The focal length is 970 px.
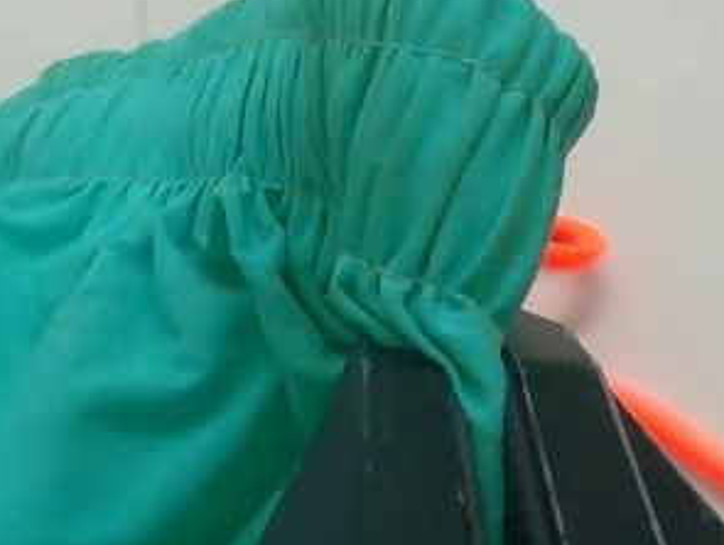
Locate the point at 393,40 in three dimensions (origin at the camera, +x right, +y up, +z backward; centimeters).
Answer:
(0.3, 2.2, -9.3)

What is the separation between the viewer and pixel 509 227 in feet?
0.280

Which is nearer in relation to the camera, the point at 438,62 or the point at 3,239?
the point at 438,62

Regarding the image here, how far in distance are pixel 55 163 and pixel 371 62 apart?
0.182 feet

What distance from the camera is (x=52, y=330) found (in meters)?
0.109

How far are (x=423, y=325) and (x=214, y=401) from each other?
3.1 centimetres

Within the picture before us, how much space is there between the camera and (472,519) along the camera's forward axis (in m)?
0.064

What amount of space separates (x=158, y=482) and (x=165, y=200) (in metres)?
0.033

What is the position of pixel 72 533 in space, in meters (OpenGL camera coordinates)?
(-0.029, -0.026, -0.097)

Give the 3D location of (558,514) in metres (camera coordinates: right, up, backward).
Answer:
(0.013, -0.016, -0.064)

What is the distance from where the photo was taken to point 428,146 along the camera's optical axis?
0.088 meters

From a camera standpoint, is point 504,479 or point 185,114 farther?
point 185,114

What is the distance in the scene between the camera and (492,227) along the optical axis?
3.37 inches

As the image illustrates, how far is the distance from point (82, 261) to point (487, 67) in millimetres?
56

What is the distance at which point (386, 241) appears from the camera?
0.286 ft

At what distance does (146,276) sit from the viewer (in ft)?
0.358

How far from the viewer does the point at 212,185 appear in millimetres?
108

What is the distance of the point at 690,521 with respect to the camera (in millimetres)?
66

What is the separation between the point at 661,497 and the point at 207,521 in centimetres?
4.8

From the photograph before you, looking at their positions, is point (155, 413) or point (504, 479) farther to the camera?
point (155, 413)
